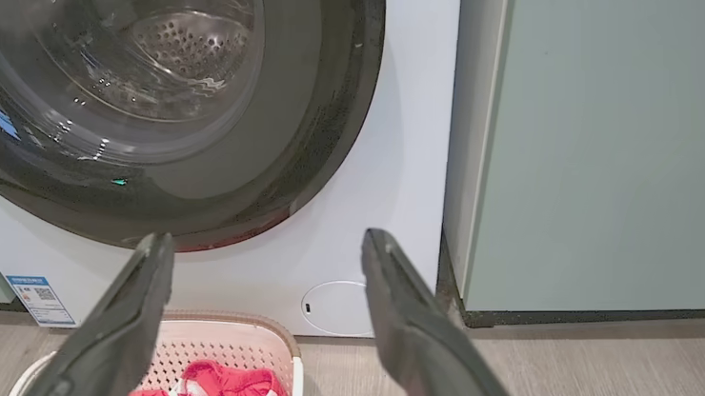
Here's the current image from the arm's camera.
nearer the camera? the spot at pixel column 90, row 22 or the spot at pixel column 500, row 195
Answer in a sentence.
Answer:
The nearer to the camera, of the spot at pixel column 90, row 22 and the spot at pixel column 500, row 195, is the spot at pixel column 90, row 22.
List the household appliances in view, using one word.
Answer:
Washer
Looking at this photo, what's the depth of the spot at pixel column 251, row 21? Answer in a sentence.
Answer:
The spot at pixel column 251, row 21 has a depth from the camera of 0.393 m.
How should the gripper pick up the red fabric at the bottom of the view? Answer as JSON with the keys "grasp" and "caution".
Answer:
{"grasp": "pinch a raised fold of the fabric between the two fingers and lift slowly", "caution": "avoid catching the rim of the basket"}
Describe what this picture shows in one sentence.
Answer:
A two-fingered gripper faces a white front-loading washing machine, with a pale pink basket holding red and white fabric on the floor below and a grey-green cabinet to the right.
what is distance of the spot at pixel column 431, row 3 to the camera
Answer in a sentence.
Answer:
From the look of it, the spot at pixel column 431, row 3 is 0.380 m from the camera.
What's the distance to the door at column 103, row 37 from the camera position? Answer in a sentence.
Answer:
The door at column 103, row 37 lies at roughly 0.413 m from the camera.
